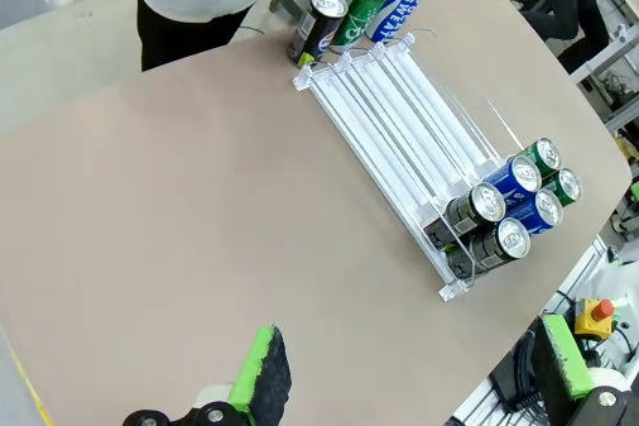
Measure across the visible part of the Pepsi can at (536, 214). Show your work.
Physical size ≈ 4.5 cm
Edges: (528, 200), (546, 229)
Size in pixels = √((546 - 528)² + (229 - 200)²) = 34 px
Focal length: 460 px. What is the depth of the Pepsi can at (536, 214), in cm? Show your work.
Distance = focal length × physical size / size in pixels = 460 × 4.5 / 34 = 60.9 cm
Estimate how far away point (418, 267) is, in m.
0.618
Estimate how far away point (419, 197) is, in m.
0.656
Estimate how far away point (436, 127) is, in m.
0.726
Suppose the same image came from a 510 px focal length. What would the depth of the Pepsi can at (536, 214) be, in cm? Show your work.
Distance = focal length × physical size / size in pixels = 510 × 4.5 / 34 = 67.5 cm
